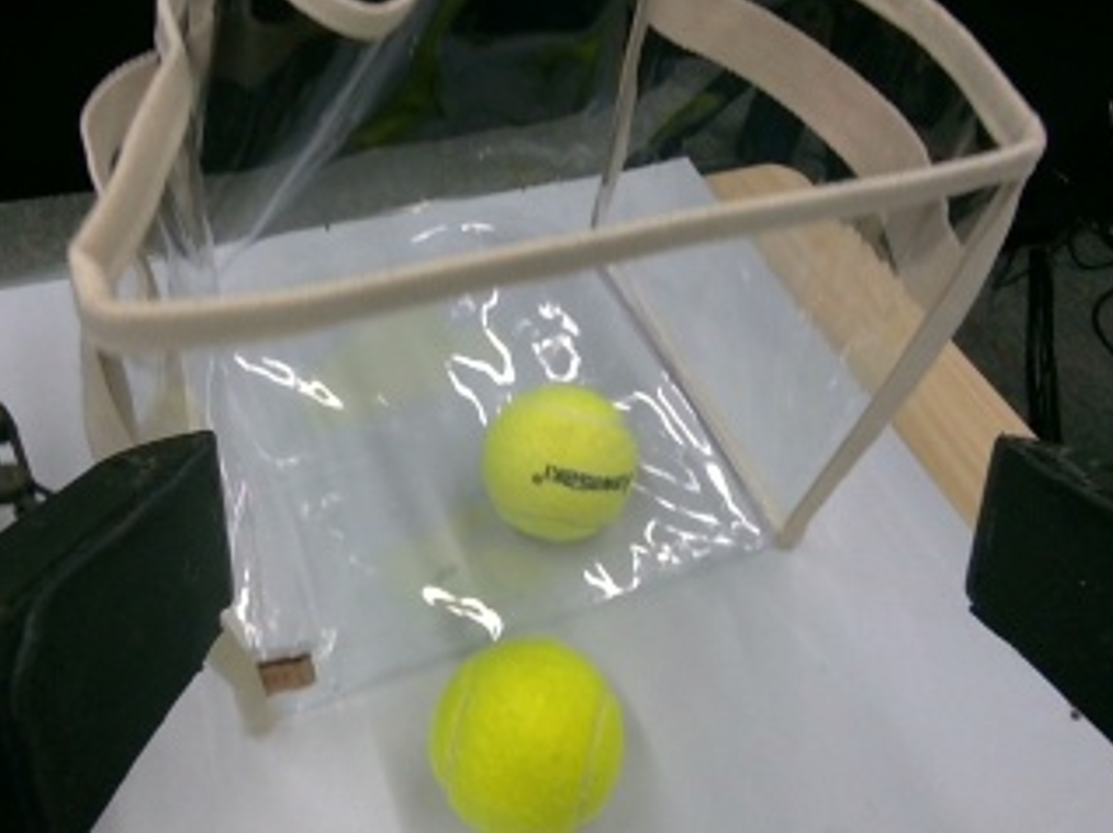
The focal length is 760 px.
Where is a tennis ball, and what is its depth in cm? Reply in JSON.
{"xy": [530, 722], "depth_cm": 23.9}
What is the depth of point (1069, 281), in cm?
146.0
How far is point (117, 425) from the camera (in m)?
0.140
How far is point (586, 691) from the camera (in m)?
0.252
